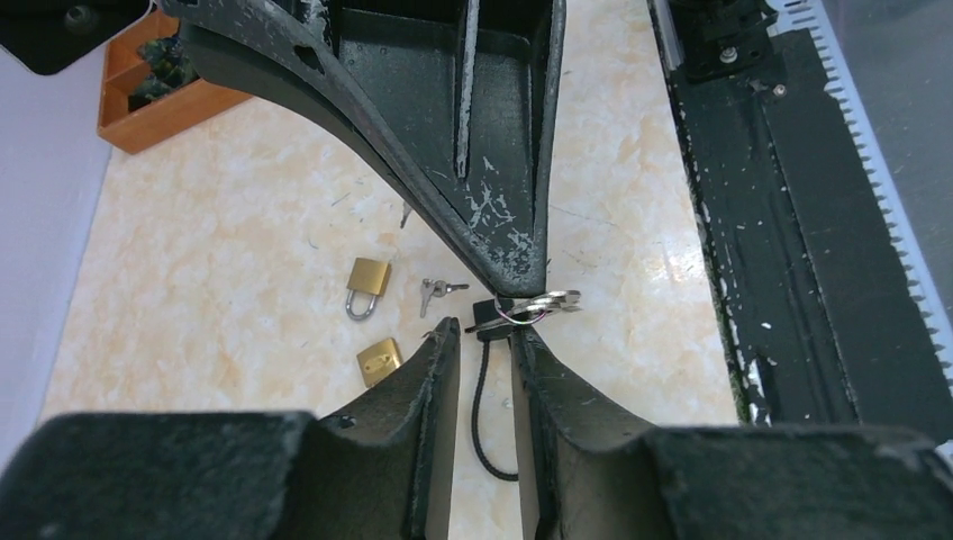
What is the projected distance from the fingertips to the brass padlock seen at 372,270 along the approach direction?
Answer: About 208 mm.
The brass padlock seen at 372,270, left of the hand or right of it?
Answer: Left.
